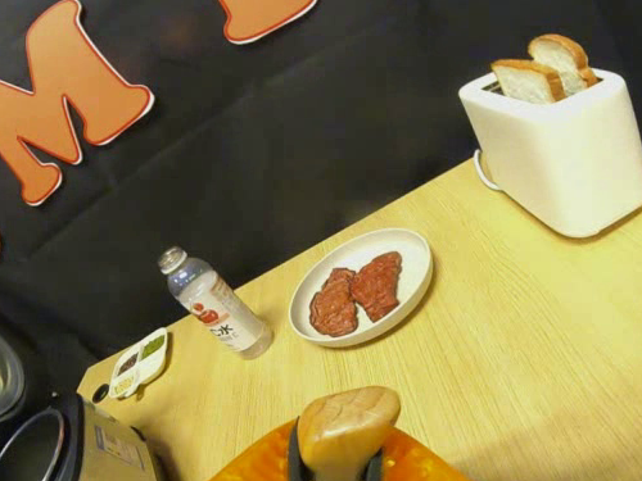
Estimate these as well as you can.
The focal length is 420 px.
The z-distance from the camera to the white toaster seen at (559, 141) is 0.278 m.
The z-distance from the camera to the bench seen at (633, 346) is 0.226 m.
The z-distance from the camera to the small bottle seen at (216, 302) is 0.479 m.
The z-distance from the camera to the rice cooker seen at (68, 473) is 0.238 m.
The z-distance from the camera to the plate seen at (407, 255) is 0.485 m.
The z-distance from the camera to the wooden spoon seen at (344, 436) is 0.105 m.
